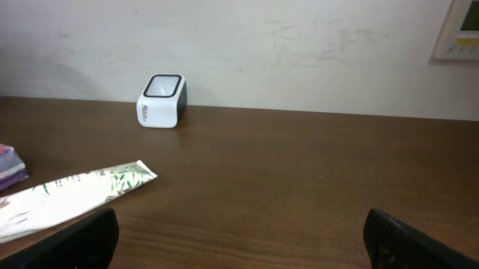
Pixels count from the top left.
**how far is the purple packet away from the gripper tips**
43.4 cm.

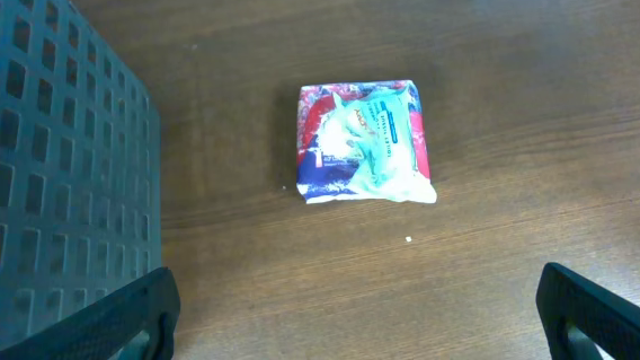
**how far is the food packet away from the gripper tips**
26.5 cm.

